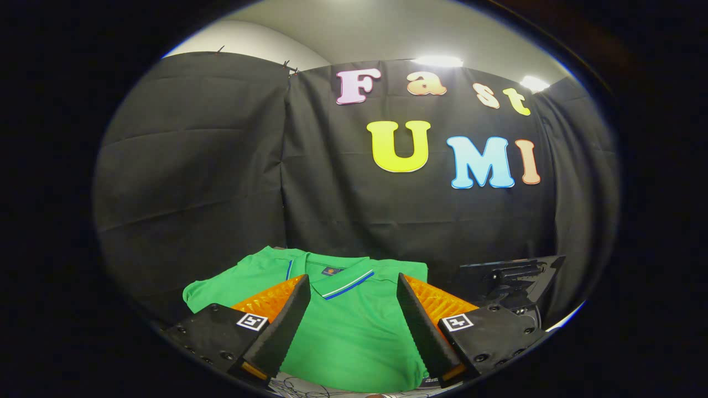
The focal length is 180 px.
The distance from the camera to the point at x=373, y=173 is 90.6 cm.
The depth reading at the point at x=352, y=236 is 95.1 cm.
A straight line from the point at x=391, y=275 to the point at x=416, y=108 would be 97.3 cm long.
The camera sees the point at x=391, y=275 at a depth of 30.4 cm.
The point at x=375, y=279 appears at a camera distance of 29.4 cm.
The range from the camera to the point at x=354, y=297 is 24.4 cm.
